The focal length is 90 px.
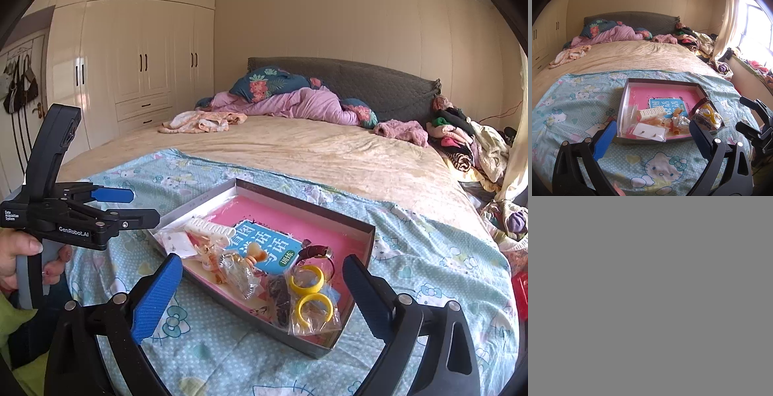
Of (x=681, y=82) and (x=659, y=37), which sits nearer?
(x=681, y=82)

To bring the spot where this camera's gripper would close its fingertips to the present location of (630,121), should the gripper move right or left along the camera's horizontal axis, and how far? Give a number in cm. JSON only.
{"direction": "left", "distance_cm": 5.3}

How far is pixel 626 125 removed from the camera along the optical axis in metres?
0.21

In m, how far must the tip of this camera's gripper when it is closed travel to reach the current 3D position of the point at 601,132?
0.07

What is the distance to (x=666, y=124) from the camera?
0.709 feet

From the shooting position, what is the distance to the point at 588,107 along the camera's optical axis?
0.24m

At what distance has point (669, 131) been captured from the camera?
8.89 inches

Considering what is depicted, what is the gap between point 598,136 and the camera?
7.1 centimetres

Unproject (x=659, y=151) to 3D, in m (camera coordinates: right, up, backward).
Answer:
(0.017, -0.130, -0.188)

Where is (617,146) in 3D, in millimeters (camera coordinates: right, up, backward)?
(-80, -115, -181)

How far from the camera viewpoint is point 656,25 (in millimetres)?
1532

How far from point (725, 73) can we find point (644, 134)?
170.0cm

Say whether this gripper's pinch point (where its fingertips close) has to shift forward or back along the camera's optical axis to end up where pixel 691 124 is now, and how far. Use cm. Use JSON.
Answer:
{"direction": "back", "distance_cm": 2.5}

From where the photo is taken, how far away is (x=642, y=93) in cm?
33.0

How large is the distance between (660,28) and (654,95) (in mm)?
1898

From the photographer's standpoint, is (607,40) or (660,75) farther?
(607,40)

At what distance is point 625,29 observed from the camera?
108.6 cm

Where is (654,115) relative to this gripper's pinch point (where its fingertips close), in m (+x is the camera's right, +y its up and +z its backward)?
(0.006, -0.012, -0.090)

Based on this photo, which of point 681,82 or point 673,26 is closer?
point 681,82

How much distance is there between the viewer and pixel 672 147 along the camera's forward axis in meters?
0.20

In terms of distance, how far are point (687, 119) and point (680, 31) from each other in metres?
1.91

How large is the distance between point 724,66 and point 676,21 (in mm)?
1380

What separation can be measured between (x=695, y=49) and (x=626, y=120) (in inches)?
67.57

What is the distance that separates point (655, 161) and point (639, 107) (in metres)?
0.16

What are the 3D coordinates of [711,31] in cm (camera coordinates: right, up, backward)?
(148.3, 162.0, -152.8)

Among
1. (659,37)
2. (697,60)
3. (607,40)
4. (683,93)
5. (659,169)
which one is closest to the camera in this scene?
(659,169)

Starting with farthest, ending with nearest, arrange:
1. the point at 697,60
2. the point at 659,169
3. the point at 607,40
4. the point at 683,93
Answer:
the point at 607,40 → the point at 697,60 → the point at 683,93 → the point at 659,169
